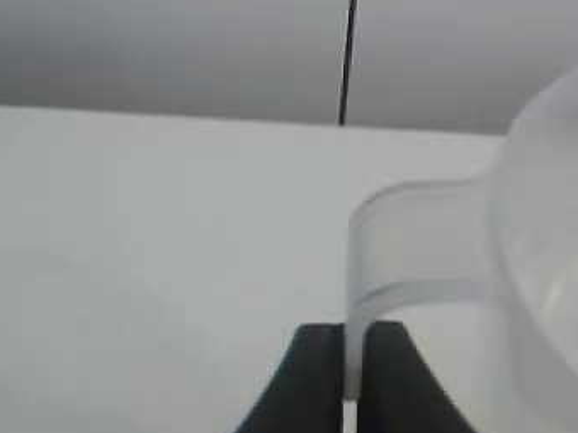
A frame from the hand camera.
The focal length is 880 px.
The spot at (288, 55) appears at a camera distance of 0.499 meters.
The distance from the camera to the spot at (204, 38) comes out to 0.497 meters.
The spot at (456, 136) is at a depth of 0.438 meters.
